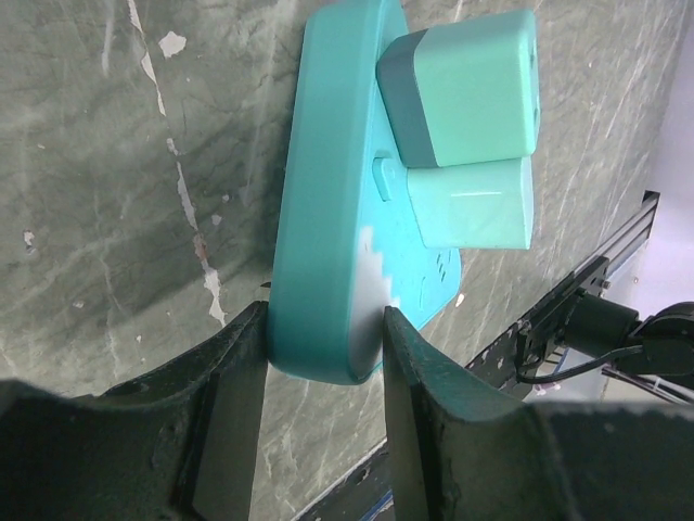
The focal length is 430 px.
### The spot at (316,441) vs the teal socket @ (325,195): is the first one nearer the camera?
no

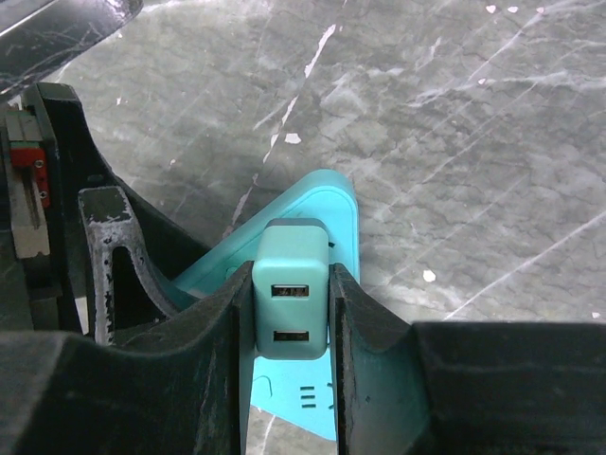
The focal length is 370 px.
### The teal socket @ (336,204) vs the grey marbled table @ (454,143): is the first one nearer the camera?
yes

